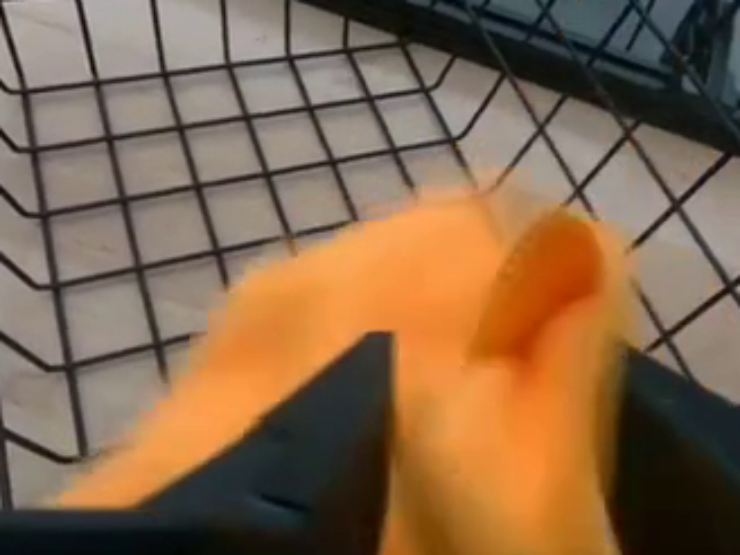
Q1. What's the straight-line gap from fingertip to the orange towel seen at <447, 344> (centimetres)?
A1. 0.9 cm.

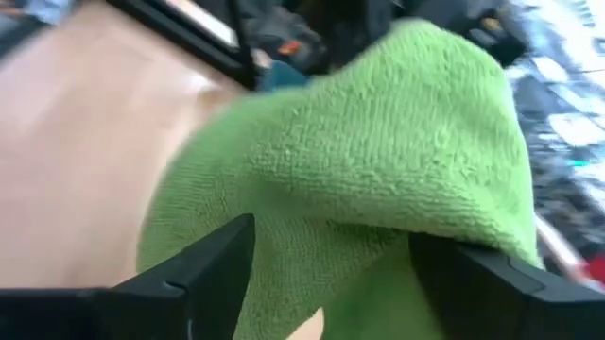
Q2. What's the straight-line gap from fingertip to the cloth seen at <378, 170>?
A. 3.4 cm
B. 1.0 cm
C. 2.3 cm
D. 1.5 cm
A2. A.

